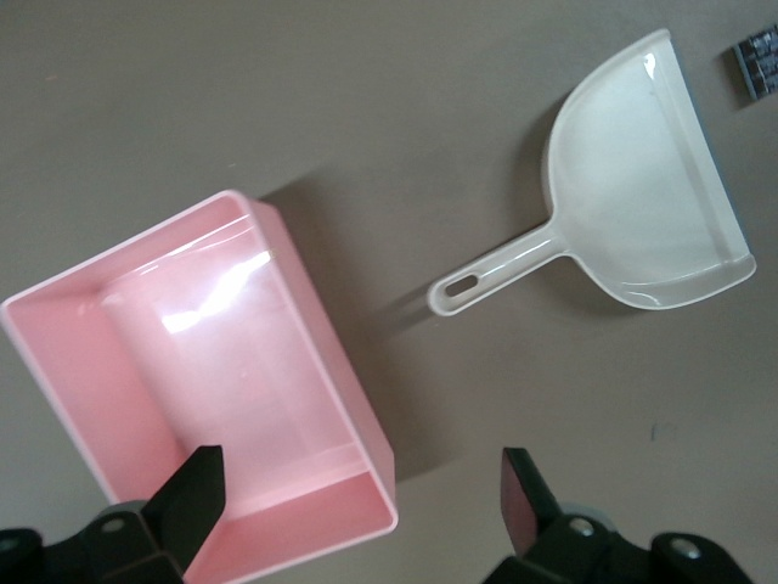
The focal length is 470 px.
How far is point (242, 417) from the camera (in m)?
0.511
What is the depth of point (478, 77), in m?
0.434
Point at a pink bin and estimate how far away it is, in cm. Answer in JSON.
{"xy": [185, 340], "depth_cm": 49.8}
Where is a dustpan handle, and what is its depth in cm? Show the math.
Location: (499, 268)
Opposite edges: (429, 306), (558, 235)
Span in the image = sqrt((558 - 429)^2 + (306 - 235)^2) = 147 px
True span: about 14.1 cm
Depth = focal length * true span / span in the image = 470 * 14.1 / 147 = 45.1 cm
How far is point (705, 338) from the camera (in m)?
0.465
